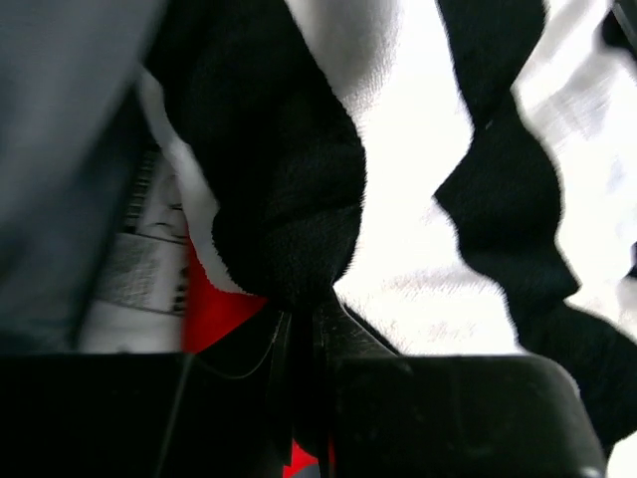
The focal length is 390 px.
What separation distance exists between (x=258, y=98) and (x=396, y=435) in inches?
5.65

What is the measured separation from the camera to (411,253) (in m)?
0.176

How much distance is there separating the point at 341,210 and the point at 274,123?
41 mm

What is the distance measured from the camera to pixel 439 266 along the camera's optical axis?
18.5 cm

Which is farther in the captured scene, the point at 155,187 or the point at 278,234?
the point at 155,187

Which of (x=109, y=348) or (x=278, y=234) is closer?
(x=278, y=234)

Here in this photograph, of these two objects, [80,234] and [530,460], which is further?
[80,234]

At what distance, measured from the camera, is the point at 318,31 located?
0.486 ft

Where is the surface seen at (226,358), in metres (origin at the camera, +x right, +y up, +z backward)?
(-0.018, -0.022, -0.075)

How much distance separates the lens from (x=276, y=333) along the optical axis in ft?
0.302

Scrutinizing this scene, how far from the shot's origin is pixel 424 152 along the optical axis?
0.172 metres

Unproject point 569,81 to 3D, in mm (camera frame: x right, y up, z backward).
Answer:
(158, 104, -244)

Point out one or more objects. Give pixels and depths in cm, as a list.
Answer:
- striped garment [417,199]: 17.5 cm

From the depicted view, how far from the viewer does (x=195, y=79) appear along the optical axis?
0.485 ft

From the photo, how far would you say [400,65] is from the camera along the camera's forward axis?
0.506 ft

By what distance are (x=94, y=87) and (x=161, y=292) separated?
10.7 cm

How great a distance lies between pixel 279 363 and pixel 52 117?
11.3cm

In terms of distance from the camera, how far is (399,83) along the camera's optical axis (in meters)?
0.156
